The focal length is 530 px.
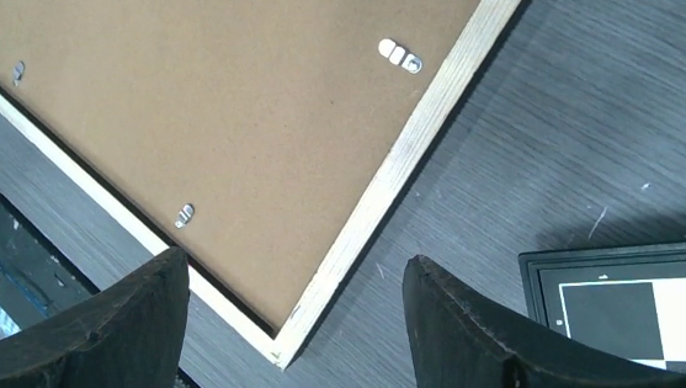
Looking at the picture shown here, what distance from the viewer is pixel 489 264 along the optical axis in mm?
277

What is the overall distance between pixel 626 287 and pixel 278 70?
0.653 ft

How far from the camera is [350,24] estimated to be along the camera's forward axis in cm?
27.2

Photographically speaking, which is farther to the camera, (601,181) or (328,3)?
(328,3)

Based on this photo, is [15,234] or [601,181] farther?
[15,234]

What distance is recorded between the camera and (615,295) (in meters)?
0.234

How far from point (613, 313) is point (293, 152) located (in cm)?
17.6

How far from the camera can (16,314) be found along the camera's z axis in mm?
481

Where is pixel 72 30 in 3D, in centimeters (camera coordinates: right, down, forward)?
(-19.0, -11.5, 36.1)

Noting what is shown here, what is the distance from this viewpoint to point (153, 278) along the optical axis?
0.380 feet

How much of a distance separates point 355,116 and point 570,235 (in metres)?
0.120

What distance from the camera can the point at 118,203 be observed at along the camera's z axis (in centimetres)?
36.8

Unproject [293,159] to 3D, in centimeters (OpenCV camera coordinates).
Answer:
(-2.9, -2.0, 30.3)

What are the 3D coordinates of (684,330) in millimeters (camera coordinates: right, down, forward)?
(139, 56, 226)

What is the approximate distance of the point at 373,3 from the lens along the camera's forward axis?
0.865ft

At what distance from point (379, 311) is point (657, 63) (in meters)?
0.183

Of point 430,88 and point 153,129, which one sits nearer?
point 430,88

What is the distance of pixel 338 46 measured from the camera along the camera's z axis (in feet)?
0.908

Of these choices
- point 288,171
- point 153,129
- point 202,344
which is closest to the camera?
point 288,171

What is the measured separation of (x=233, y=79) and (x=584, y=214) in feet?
0.654

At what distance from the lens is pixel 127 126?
35.6cm

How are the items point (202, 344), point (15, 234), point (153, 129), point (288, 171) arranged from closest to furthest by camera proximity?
1. point (288, 171)
2. point (153, 129)
3. point (202, 344)
4. point (15, 234)

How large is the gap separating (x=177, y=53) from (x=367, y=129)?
0.133 meters
